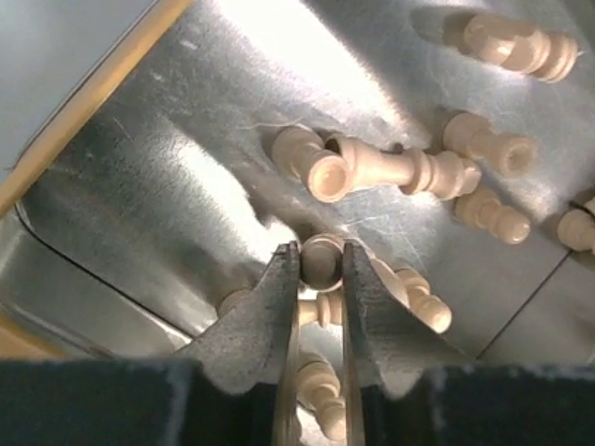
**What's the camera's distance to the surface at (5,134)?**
around 160 mm

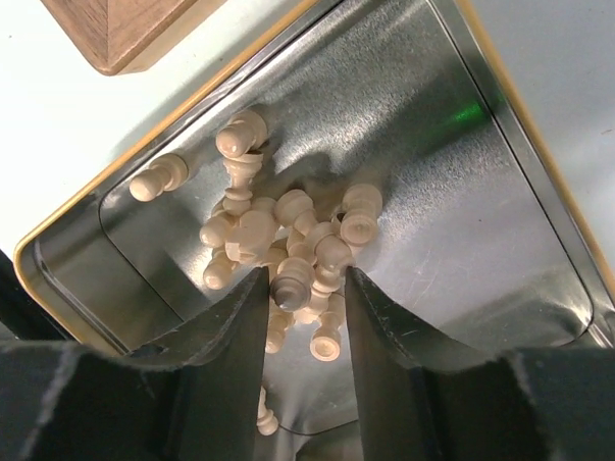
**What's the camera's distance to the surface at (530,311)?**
around 182 mm

